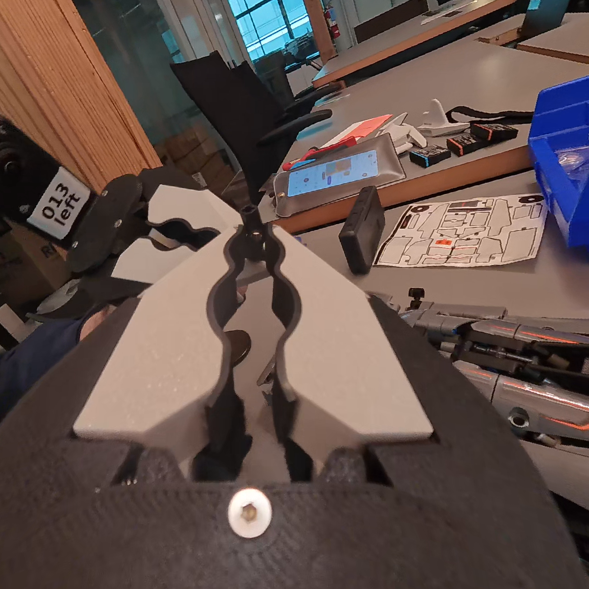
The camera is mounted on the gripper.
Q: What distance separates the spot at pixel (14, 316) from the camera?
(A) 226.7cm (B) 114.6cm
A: (A)
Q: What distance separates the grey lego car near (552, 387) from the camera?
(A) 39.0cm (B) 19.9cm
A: (B)
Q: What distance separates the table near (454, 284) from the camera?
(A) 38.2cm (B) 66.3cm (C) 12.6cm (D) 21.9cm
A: (A)
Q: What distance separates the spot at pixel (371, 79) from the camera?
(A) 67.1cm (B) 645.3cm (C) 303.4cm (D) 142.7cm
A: (D)
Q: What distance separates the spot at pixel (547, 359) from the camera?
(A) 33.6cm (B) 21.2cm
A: (B)
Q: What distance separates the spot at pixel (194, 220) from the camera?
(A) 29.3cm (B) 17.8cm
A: (B)
